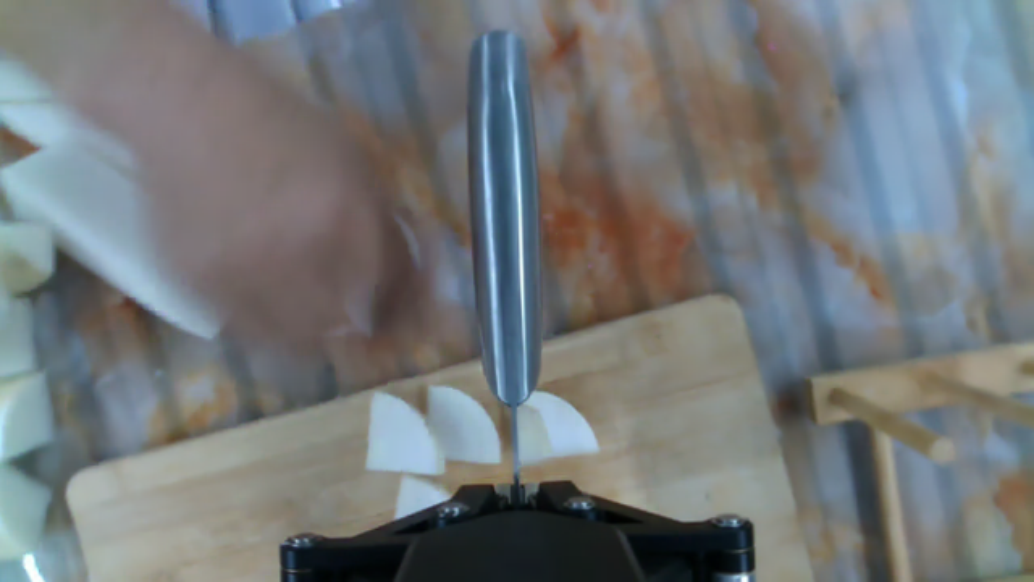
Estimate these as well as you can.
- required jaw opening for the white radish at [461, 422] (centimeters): 3.0
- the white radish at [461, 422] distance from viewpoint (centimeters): 34.0
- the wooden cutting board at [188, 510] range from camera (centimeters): 35.4
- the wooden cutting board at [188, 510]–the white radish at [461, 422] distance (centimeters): 14.0
